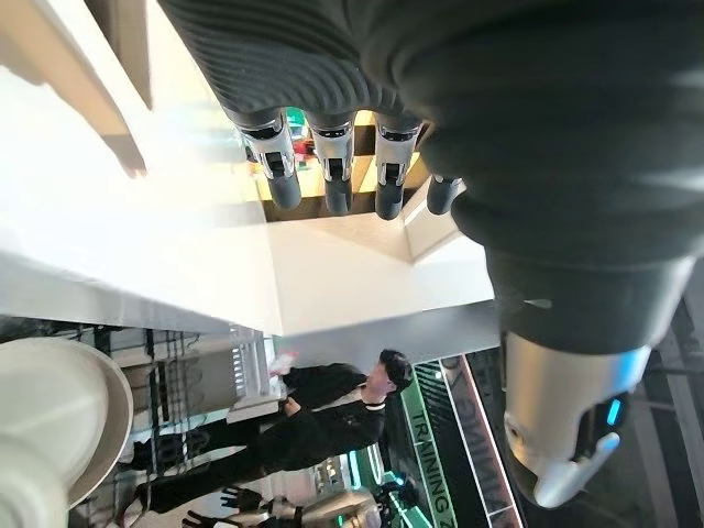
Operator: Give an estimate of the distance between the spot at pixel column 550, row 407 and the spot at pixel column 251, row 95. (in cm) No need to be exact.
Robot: about 10 centimeters
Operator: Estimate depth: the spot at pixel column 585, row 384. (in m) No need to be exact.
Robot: about 0.07 meters
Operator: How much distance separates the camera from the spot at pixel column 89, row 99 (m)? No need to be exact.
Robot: about 0.15 meters
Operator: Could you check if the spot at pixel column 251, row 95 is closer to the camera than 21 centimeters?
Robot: yes
